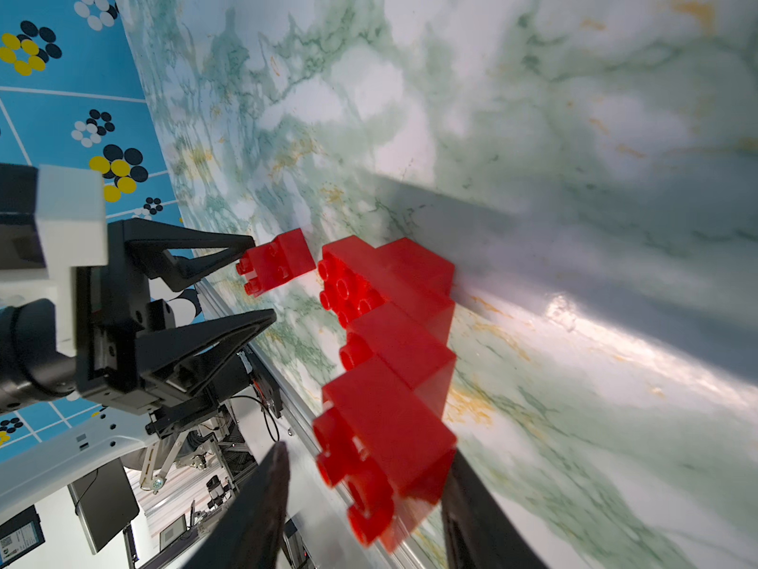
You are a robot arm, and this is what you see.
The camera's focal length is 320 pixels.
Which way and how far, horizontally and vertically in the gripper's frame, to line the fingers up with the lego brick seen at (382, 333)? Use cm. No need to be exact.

right 1 cm, then up 3 cm

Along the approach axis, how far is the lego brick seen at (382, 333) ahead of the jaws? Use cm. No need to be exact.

around 2 cm

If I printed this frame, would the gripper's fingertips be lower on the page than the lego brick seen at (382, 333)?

yep

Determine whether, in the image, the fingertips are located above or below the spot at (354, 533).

above

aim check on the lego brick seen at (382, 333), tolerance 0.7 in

nope

